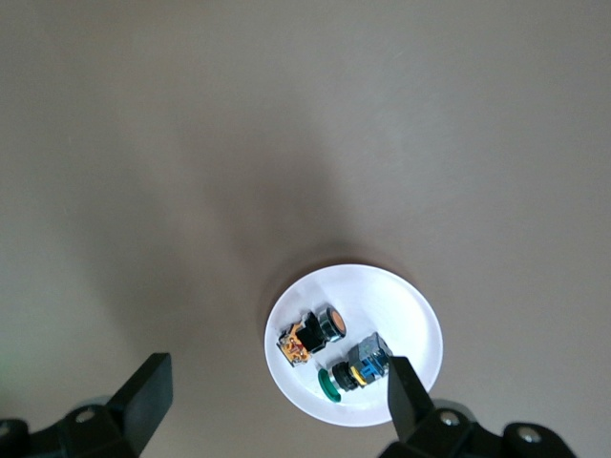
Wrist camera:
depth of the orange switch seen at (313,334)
~37 cm
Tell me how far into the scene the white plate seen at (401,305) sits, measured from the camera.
~38 cm
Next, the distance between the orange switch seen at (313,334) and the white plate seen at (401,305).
~10 cm
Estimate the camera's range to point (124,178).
~39 cm
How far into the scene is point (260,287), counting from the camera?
~40 cm
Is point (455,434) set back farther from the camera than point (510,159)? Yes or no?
No
